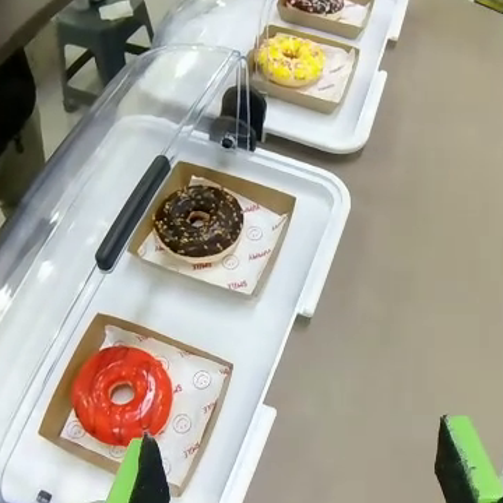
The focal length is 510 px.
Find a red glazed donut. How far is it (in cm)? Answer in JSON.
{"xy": [113, 424], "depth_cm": 42.2}
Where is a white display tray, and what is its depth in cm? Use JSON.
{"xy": [238, 329], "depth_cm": 50.5}
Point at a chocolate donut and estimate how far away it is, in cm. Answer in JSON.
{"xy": [197, 224], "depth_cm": 52.4}
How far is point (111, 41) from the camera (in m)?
1.348
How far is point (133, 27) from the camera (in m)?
1.384
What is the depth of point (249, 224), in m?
0.564
